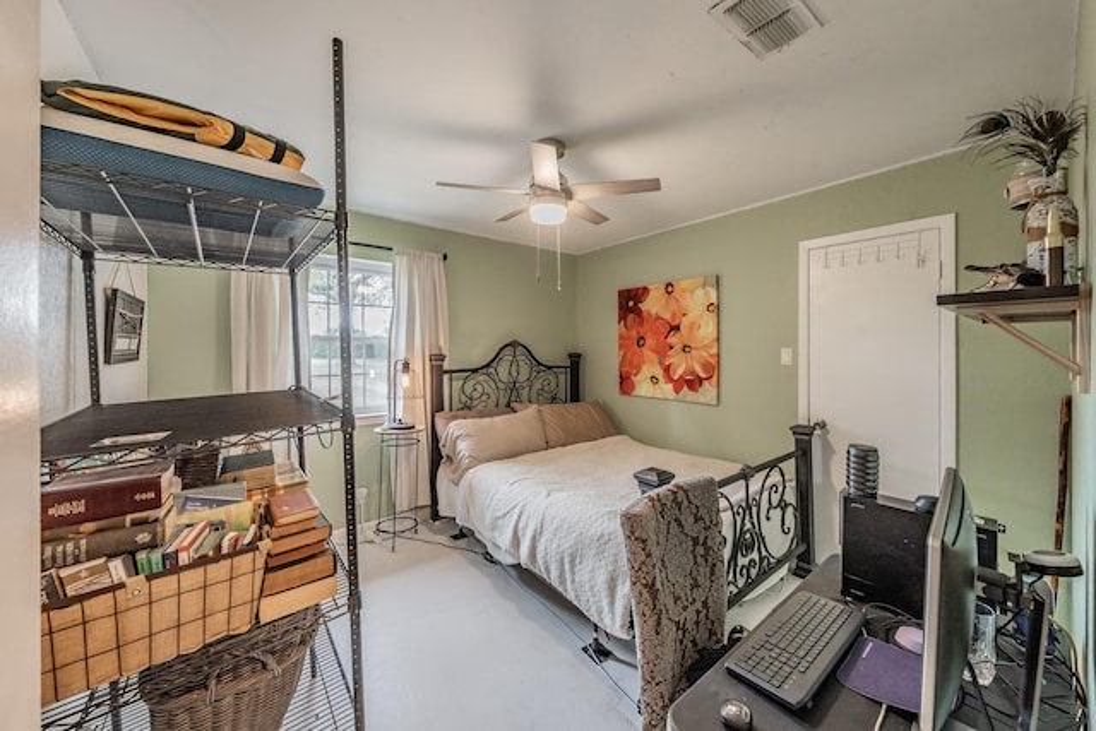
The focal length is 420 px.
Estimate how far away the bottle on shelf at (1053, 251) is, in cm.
95.4
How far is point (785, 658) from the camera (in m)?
0.955
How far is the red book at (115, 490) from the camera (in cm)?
79.9
